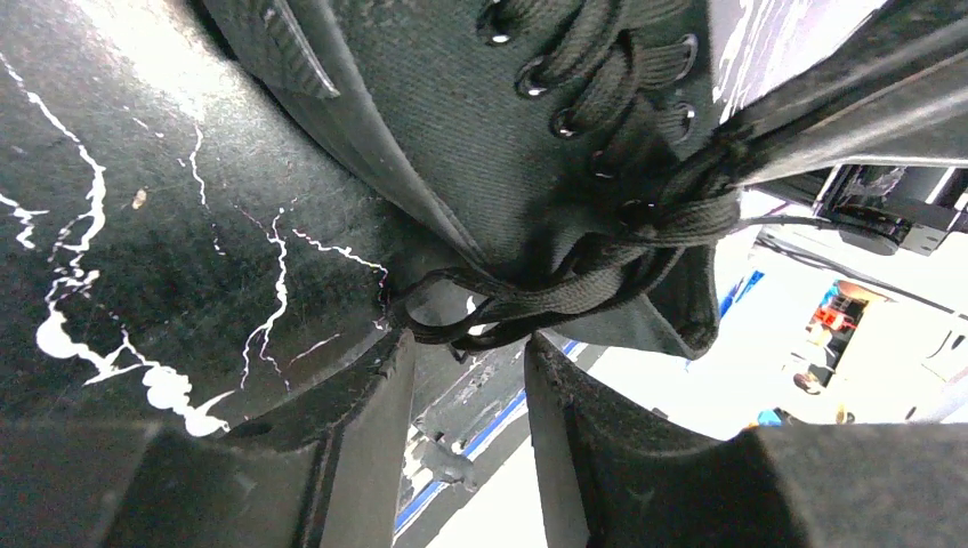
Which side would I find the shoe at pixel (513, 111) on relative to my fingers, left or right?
right

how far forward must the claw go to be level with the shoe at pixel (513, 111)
approximately 8 millimeters

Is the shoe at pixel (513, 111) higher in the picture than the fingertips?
yes

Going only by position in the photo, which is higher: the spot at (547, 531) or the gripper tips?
the gripper tips

